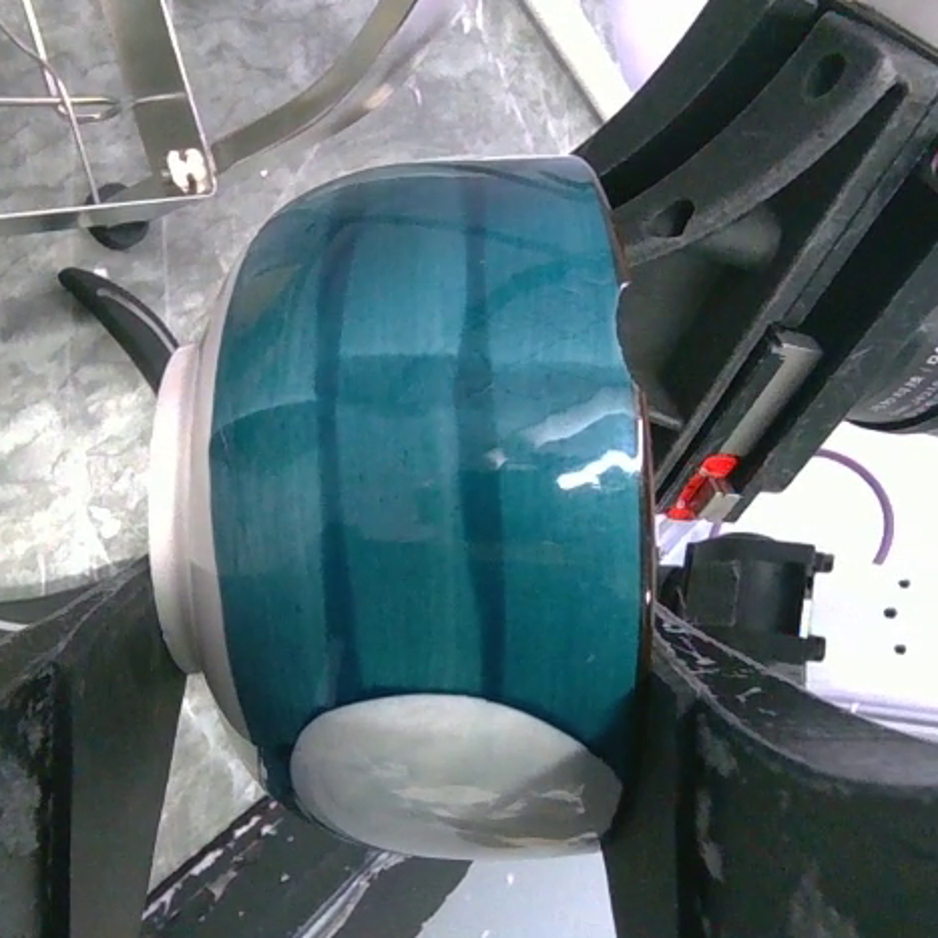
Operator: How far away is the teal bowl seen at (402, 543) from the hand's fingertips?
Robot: 56 millimeters.
